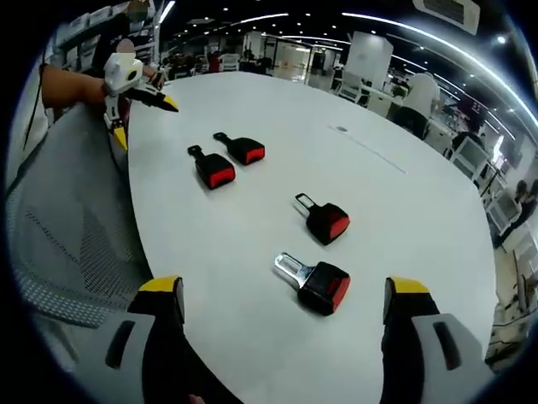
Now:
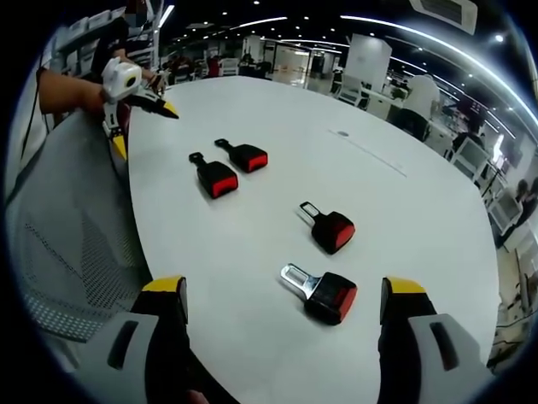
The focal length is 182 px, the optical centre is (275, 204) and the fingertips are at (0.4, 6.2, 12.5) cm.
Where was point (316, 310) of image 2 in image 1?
[309, 299]
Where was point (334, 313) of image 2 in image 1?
[327, 303]
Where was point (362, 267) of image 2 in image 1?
[358, 259]
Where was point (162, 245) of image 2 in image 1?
[161, 237]
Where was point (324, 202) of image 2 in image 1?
[320, 193]
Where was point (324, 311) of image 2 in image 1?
[317, 300]
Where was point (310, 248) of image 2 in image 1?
[304, 239]
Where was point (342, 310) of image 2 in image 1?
[335, 300]
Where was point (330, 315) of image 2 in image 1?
[323, 305]
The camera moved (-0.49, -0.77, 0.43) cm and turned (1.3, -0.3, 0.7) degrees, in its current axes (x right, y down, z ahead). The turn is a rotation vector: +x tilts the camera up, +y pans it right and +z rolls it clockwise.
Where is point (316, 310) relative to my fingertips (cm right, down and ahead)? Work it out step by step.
Match in image 1: (309, 299)
Lens distortion: too large to triangulate
Estimated depth ≈ 17.6 cm
Right of the camera ≈ 4.6 cm
Down from the camera ≈ 12.0 cm
Offset = (right, down, depth) - fingertips = (4.6, 12.0, 17.6) - (0.4, 6.2, 12.5) = (4.2, 5.8, 5.1) cm
Is that point where the fingertips would close? no
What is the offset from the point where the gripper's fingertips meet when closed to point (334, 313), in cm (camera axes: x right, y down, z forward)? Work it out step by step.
Match in image 1: (327, 303)
Lens distortion: too large to triangulate
Estimated depth ≈ 16.4 cm
Right of the camera ≈ 6.4 cm
Down from the camera ≈ 12.0 cm
Offset = (right, down, depth) - fingertips = (6.4, 12.0, 16.4) - (0.4, 6.2, 12.5) = (6.0, 5.8, 3.9) cm
Is that point where the fingertips would close? no
